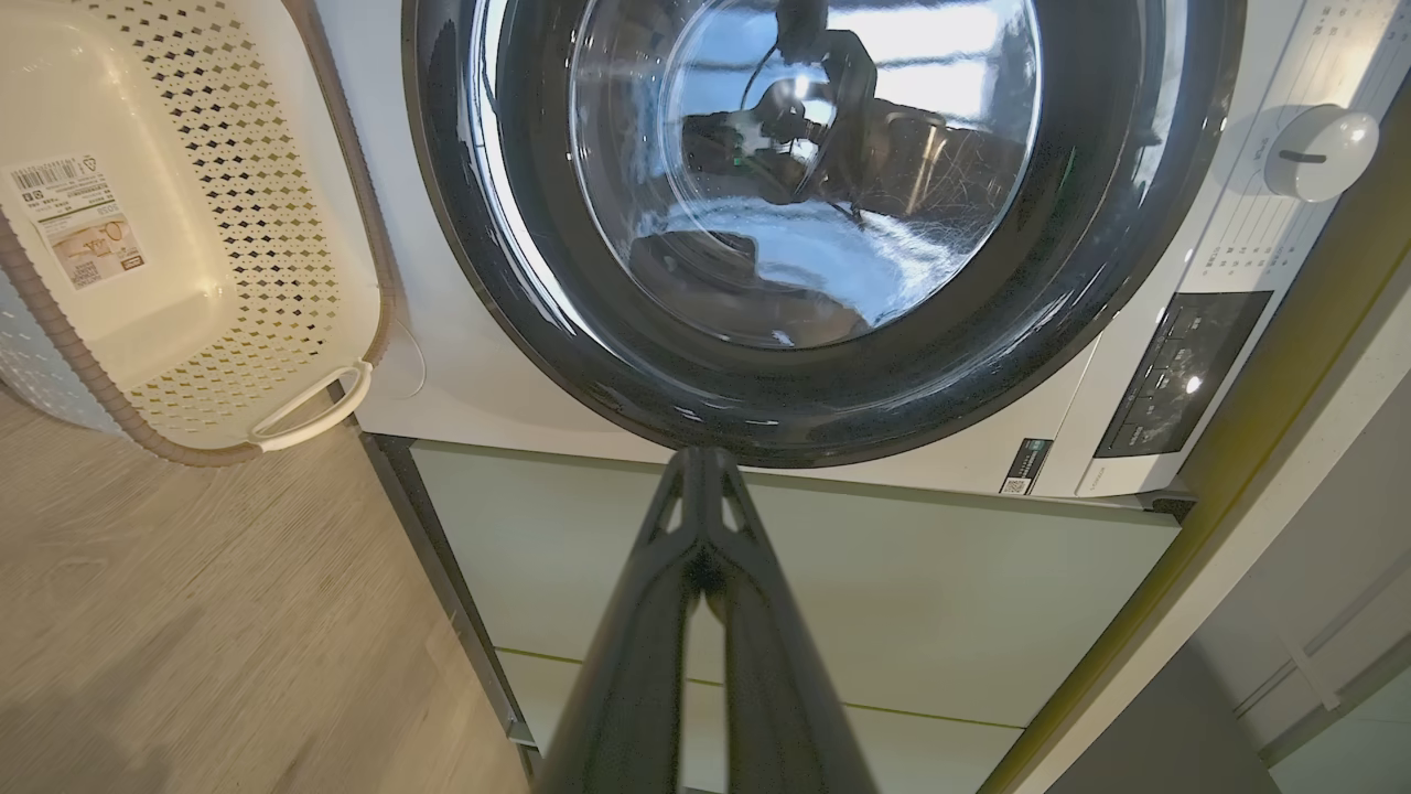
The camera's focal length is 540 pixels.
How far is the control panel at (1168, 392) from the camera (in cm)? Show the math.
Physical size ≈ 14.5 cm
Edge pixels: (1135, 455), (1223, 292)
Apparent size = √((1223 − 1135)² + (455 − 292)²) = 185 px
Distance from the camera = focal length × physical size / apparent size = 540 × 14.5 / 185 = 42.3 cm
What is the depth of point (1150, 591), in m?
0.506
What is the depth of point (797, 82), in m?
0.346
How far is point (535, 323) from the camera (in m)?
0.407
